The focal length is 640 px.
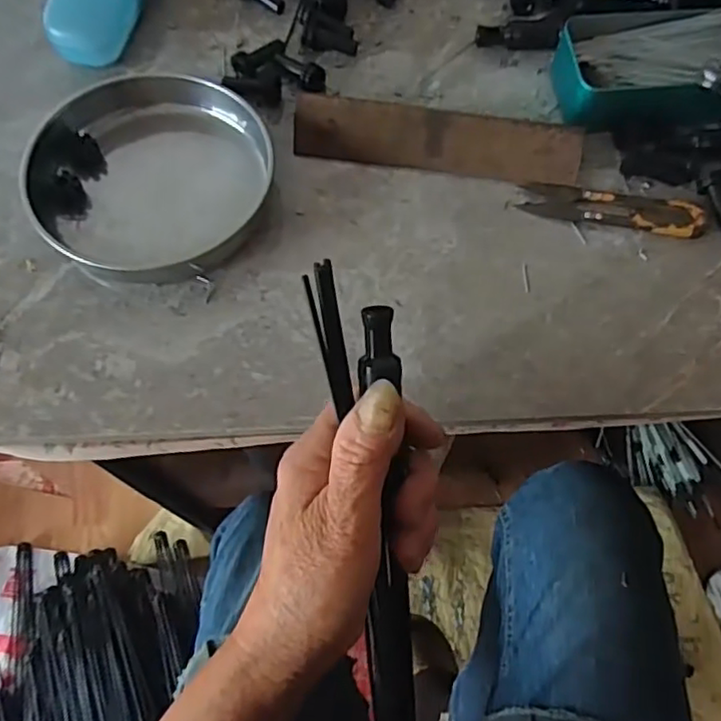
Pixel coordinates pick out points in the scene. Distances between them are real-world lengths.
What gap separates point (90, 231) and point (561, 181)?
29.6 centimetres

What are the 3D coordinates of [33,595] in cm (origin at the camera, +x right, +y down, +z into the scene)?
(-51.4, 37.4, 103.5)

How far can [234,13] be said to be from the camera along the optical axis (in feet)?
1.594

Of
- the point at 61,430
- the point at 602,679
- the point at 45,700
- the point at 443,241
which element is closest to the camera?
the point at 61,430

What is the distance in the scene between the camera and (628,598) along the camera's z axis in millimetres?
471

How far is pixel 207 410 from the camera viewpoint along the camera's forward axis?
1.161 ft

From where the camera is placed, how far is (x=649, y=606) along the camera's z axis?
48.4cm

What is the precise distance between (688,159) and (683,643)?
2.996ft

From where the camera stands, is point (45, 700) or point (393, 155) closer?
point (393, 155)

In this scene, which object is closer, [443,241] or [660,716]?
[443,241]

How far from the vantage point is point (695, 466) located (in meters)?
1.051

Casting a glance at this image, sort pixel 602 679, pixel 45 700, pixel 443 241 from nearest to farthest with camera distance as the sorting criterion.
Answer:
pixel 443 241 → pixel 602 679 → pixel 45 700

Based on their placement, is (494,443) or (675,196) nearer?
(675,196)

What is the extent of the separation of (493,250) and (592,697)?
0.326 meters

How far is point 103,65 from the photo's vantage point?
452 mm

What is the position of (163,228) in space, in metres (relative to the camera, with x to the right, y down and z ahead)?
(-0.119, -0.080, 0.401)

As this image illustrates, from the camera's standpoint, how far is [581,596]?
0.479 m

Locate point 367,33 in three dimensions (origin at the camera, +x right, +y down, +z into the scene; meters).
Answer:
(0.007, -0.236, 0.473)

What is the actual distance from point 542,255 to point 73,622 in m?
0.913

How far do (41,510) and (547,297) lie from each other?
105.0 cm

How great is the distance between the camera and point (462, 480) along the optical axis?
1084 millimetres

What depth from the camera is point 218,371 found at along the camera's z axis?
362mm

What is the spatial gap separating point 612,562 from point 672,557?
2.234 feet
